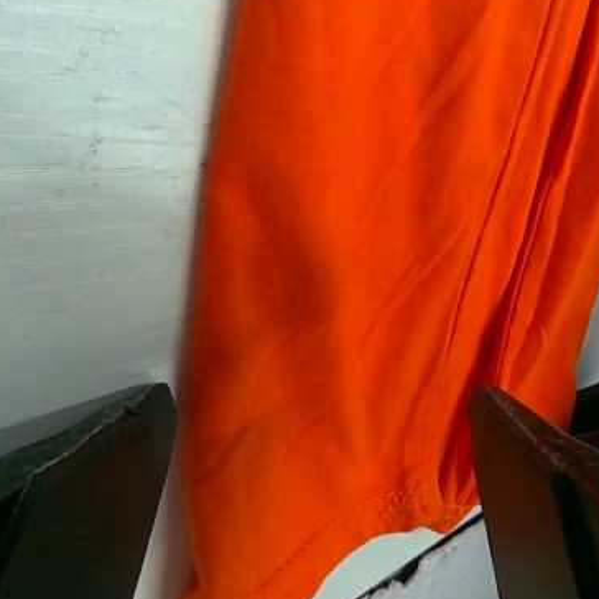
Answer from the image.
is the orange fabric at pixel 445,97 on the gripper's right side Yep.
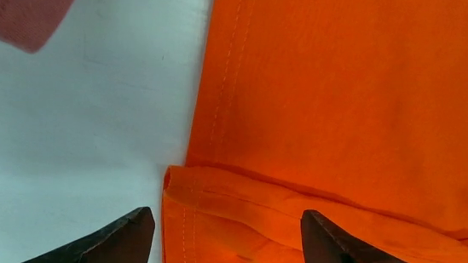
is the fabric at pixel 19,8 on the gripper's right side Nope.
